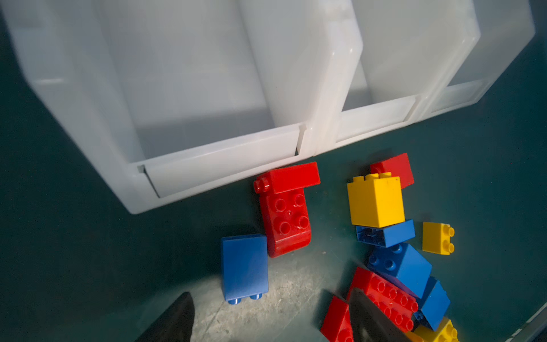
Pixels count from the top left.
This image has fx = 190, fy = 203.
Width-wise, the blue brick at [244, 251] comes in at 3.2 centimetres.
